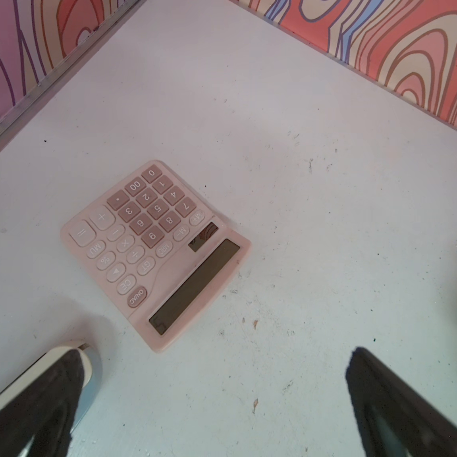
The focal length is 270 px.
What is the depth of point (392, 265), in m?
0.323
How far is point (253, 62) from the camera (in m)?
0.397
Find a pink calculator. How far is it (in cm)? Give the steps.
Position in the image: (159, 251)
Edge pixels: (111, 188), (209, 305)
Apparent span = sqrt((209 - 111)**2 + (305 - 188)**2) = 153 px
Real span ~ 14.5 cm
Distance from the camera = focal length * real span / apparent span = 270 * 14.5 / 153 = 25.6 cm
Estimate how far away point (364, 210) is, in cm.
34.5
